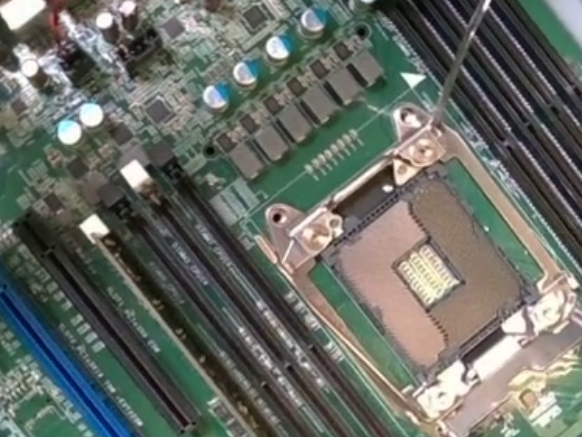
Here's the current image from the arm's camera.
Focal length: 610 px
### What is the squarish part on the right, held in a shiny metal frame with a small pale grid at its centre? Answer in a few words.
An empty CPU socket

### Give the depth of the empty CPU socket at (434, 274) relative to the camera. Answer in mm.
220

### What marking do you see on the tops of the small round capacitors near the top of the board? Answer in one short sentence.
Their silver tops are each partly marked with blue.

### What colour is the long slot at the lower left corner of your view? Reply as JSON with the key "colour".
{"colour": "blue"}

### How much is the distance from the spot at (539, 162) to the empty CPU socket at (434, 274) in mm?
53

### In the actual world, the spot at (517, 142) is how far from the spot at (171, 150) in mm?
121

